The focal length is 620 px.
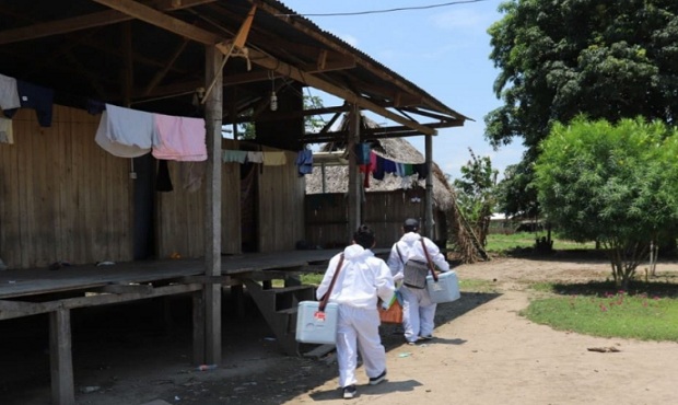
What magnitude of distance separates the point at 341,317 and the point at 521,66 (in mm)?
18901

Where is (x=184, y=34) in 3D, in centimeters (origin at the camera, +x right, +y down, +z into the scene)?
(-178, -193, 717)

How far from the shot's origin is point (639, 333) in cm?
855

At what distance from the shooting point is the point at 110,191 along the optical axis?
367 inches

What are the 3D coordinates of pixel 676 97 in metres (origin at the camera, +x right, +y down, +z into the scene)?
(10.60, -3.28, 19.56)

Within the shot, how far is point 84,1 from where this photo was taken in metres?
8.28

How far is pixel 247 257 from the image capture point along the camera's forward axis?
10953mm

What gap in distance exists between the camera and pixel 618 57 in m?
19.6

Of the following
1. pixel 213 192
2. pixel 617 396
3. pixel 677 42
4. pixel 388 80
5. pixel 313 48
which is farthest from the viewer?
pixel 677 42

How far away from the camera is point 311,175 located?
1859 centimetres

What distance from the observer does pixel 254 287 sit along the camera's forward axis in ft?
26.6

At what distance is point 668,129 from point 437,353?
568 inches

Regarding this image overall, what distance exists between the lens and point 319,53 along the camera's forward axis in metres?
9.10

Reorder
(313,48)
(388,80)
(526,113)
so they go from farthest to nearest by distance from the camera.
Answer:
(526,113) > (388,80) > (313,48)

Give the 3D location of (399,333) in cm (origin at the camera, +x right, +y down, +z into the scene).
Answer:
(92, 198, 942)

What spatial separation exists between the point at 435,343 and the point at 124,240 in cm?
490

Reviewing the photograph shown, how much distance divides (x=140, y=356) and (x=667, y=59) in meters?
18.3

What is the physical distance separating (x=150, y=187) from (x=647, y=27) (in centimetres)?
1677

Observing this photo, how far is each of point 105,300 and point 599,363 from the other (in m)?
5.42

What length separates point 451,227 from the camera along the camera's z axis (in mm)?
20625

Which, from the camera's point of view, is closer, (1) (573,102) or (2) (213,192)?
(2) (213,192)

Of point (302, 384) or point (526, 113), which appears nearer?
point (302, 384)

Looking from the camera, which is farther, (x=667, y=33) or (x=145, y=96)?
(x=667, y=33)
